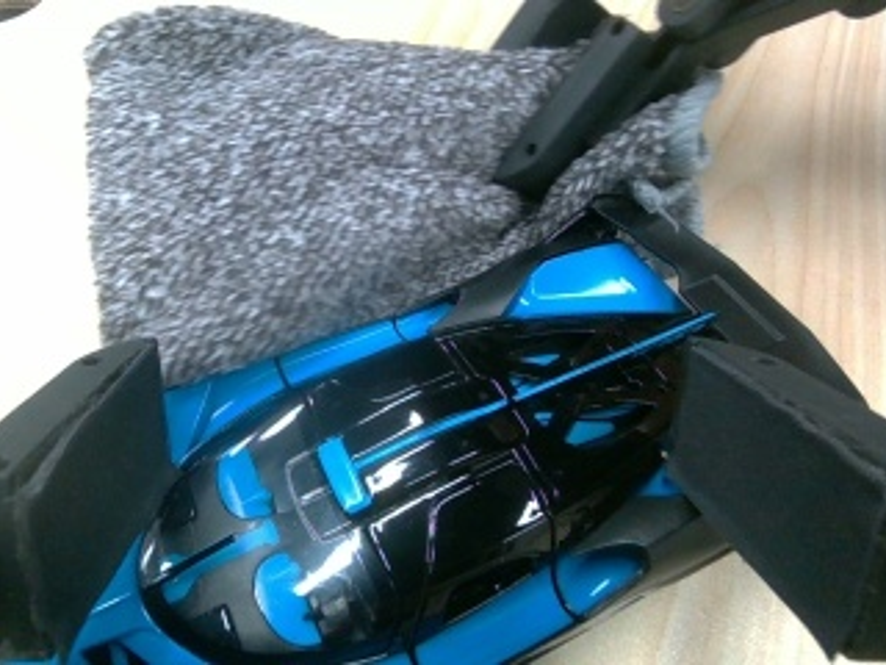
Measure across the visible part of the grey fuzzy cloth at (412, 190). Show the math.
Physical size ≈ 12.1 cm
Edges: (93, 198), (694, 183)
Size in the image = √((694 − 93)² + (198 − 183)²) = 601 px
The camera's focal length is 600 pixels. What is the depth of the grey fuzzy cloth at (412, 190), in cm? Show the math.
Distance from the camera = focal length × physical size / size in the image = 600 × 12.1 / 601 = 12.1 cm
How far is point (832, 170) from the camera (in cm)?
19.0
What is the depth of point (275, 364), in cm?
10.9
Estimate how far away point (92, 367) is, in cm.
7.8
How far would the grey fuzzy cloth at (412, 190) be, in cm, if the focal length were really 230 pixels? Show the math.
Distance from the camera = focal length × physical size / size in the image = 230 × 12.1 / 601 = 4.6 cm
